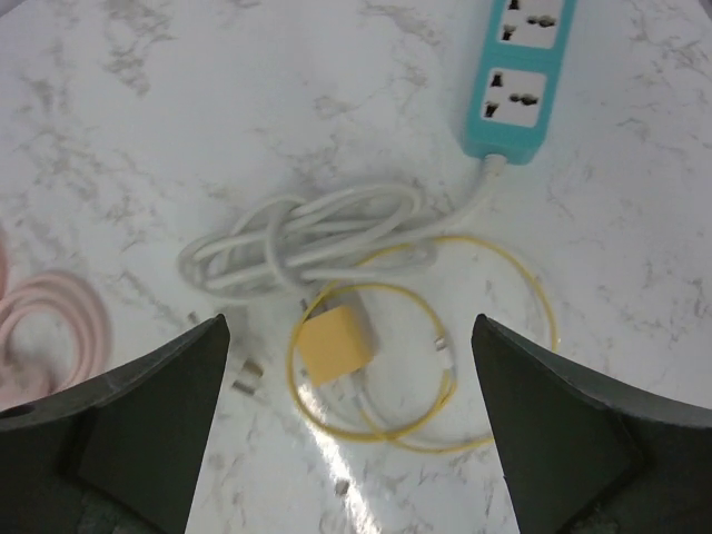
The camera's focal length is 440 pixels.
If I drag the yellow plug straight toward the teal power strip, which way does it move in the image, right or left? Right.
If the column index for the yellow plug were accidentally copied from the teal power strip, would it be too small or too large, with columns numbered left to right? Too large.
